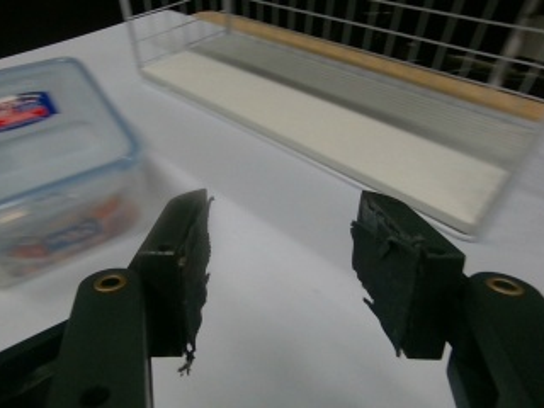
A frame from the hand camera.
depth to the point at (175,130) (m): 0.364
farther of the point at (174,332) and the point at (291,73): point at (291,73)
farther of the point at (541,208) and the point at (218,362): point at (541,208)
